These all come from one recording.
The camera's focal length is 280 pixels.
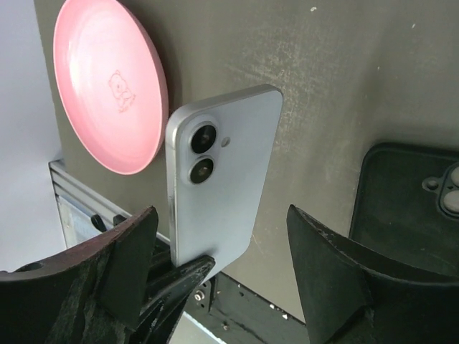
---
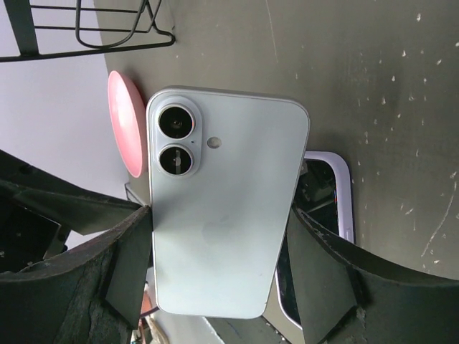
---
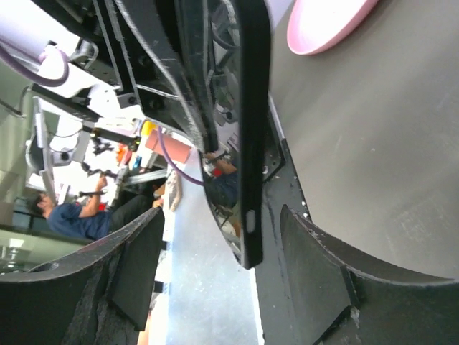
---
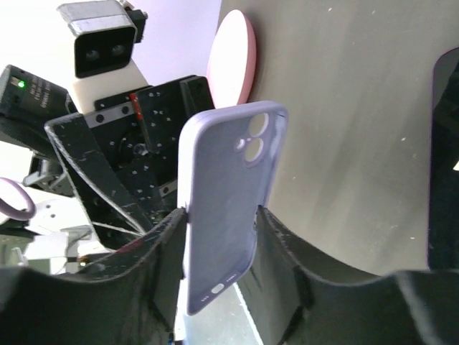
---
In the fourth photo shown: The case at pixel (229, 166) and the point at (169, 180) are four inches apart.
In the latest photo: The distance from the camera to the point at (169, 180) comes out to ten inches.
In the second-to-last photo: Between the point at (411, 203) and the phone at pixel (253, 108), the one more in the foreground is the phone at pixel (253, 108).
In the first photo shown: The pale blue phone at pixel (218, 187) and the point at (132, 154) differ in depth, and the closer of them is the pale blue phone at pixel (218, 187).
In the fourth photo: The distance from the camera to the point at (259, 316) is fifteen inches.
